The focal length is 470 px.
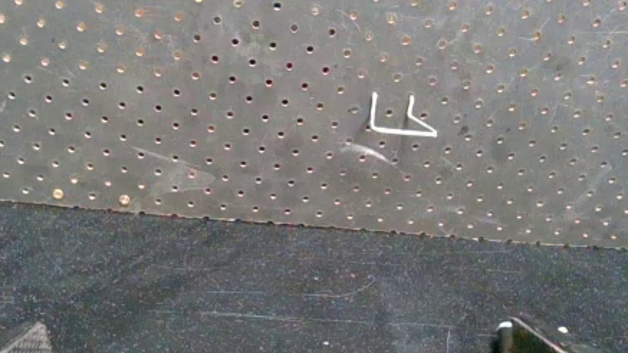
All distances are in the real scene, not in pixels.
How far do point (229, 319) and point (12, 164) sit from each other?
20.6 centimetres

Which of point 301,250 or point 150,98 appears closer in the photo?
point 150,98

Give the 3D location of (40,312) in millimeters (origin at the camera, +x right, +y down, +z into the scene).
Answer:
(-165, 82, 264)

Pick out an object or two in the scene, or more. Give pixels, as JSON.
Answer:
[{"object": "wire hook", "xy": [404, 132]}]

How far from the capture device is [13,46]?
29.4 centimetres

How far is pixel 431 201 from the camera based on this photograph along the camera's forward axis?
389 mm

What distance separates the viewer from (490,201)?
1.295 ft

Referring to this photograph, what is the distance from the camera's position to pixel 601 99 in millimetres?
364

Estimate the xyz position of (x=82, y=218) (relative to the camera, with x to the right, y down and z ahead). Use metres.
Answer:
(-0.180, 0.033, 0.345)

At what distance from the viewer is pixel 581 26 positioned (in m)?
0.337

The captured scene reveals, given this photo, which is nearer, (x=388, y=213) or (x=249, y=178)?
(x=249, y=178)

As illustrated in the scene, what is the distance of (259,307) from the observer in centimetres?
30.0

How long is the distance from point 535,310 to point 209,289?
0.230 meters

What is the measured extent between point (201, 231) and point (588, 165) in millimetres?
309

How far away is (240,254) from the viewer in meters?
0.342

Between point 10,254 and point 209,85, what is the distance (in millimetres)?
181

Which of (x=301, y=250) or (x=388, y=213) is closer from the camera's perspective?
(x=301, y=250)

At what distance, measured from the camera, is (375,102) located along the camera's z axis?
342mm
